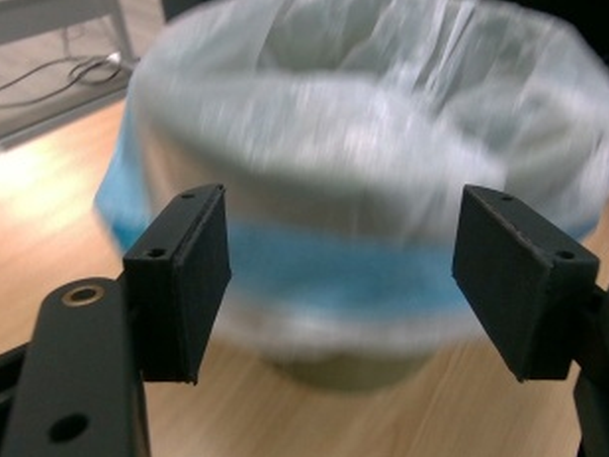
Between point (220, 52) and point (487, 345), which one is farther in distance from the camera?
point (487, 345)

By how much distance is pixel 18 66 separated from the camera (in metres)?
2.069

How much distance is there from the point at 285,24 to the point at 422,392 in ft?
0.845

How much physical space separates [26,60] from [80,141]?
2064mm

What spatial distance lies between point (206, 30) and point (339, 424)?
25.1 cm

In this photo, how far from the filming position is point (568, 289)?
78mm

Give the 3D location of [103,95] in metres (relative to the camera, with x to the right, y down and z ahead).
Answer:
(-0.865, -0.573, 1.876)

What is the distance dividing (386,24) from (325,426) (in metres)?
0.256

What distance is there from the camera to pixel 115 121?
54.4 cm

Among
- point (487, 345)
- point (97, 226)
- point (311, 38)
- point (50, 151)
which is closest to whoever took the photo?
point (311, 38)

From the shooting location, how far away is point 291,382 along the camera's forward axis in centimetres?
29.4

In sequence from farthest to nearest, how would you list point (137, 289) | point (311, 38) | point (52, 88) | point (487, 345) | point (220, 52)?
point (52, 88), point (487, 345), point (311, 38), point (220, 52), point (137, 289)

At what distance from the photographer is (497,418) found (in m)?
0.275

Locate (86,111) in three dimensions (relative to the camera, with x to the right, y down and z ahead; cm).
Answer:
(-89.0, -47.6, 177.4)

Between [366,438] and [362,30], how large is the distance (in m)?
0.258

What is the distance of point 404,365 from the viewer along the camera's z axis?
0.272m

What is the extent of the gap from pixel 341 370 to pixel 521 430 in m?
0.124

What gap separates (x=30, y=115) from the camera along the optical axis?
175.6cm

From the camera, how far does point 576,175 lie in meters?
0.170

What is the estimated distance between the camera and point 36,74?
79.42 inches

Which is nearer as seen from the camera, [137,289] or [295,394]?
[137,289]

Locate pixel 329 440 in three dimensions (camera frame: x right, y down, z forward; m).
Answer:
(0.016, 0.133, 0.267)
